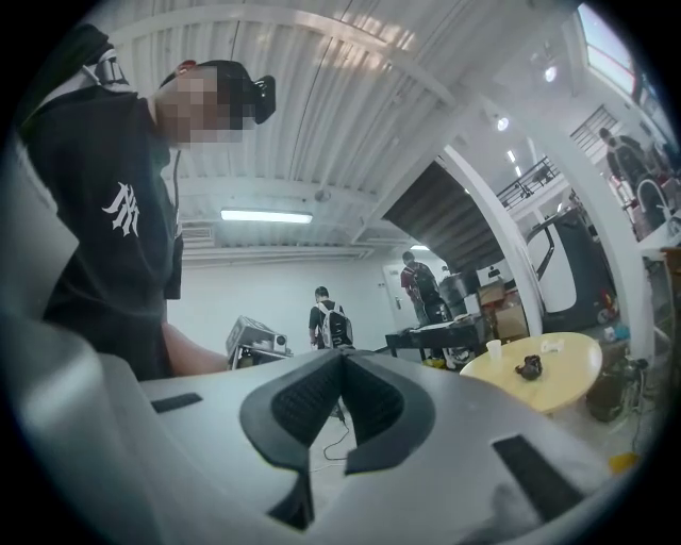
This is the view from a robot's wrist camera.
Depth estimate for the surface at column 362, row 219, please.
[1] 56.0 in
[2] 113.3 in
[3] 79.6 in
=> 2
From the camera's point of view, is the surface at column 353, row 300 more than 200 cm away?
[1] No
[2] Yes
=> 2
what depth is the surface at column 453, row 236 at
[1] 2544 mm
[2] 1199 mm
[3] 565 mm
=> 1
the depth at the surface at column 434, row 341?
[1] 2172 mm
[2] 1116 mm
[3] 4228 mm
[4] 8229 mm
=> 2
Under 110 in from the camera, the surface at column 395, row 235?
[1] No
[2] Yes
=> 1
